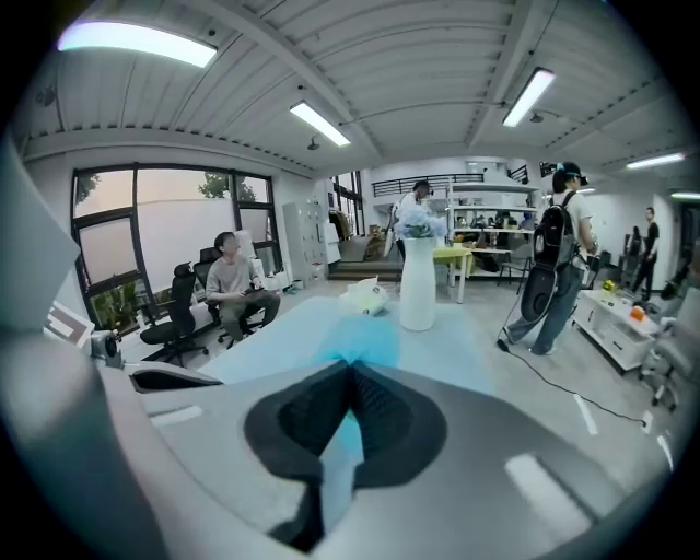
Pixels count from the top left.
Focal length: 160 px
Question: What's the z-distance of the point at (273, 333) from the camera? Round it. Spell it out.
Answer: Forty-five centimetres

Question: Range to the point at (273, 259)? Round it. Spell it out.
Answer: Three hundred fifty-three centimetres

Question: Of the point at (243, 240) and the point at (397, 271), which lies nearer to the camera?
Answer: The point at (243, 240)

